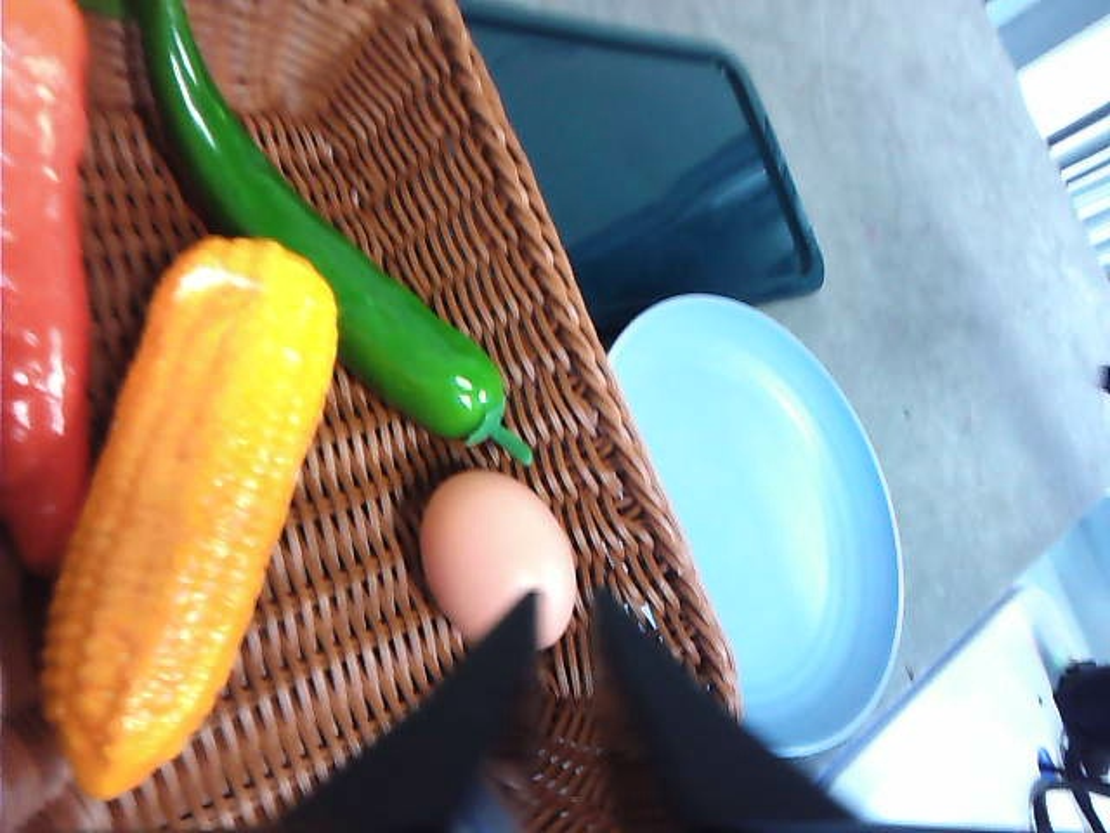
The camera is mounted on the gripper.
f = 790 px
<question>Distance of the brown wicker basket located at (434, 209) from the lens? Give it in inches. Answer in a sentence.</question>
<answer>Relative to the camera, the brown wicker basket located at (434, 209) sits at a depth of 10.9 in.</answer>
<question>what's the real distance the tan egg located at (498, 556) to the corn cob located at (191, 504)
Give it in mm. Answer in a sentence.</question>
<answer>The estimated distance from the corn cob located at (191, 504) to the tan egg located at (498, 556) is 86 mm.</answer>
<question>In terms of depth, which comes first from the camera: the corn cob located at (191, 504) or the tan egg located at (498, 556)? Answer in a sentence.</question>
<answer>Out of the corn cob located at (191, 504) and the tan egg located at (498, 556), closest to the camera is the corn cob.</answer>
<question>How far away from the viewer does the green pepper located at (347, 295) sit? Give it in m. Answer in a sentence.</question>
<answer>Seen from the camera, the green pepper located at (347, 295) lies at a depth of 0.240 m.</answer>
